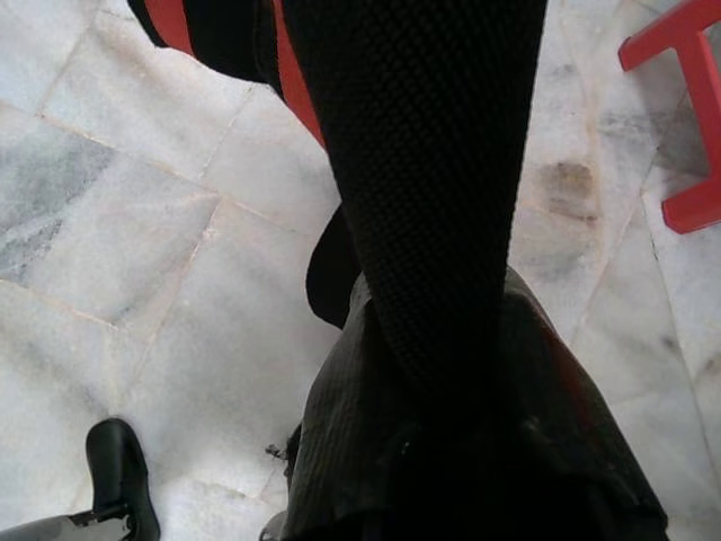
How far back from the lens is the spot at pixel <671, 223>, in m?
0.764 m or so.
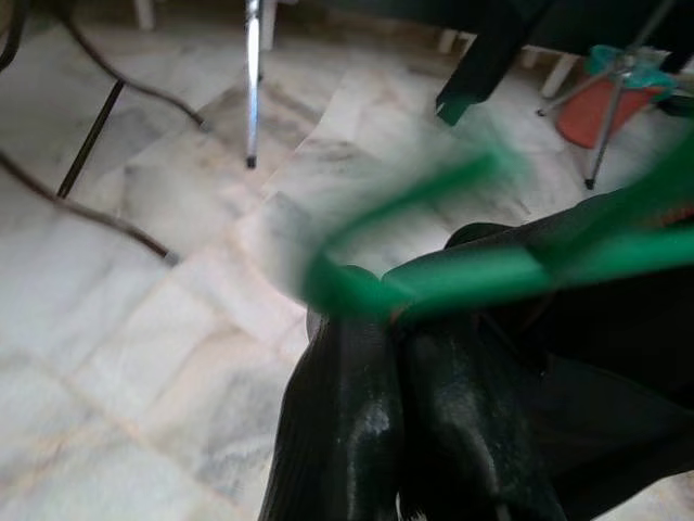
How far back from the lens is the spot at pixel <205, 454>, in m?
0.712 m or so.
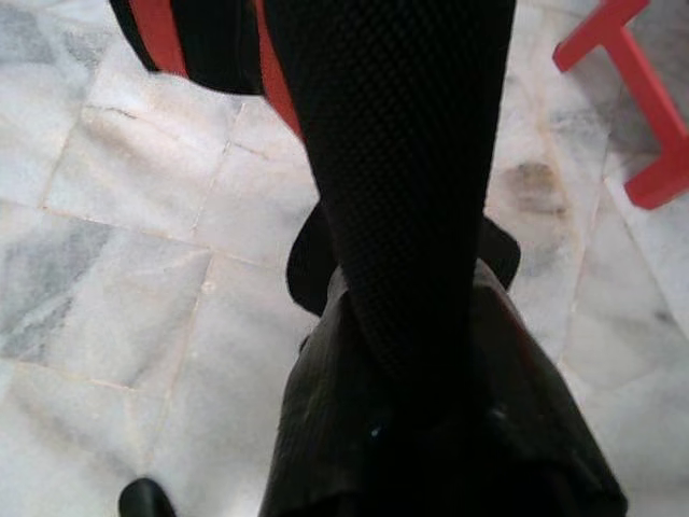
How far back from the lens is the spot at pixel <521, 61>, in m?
0.807 m or so.
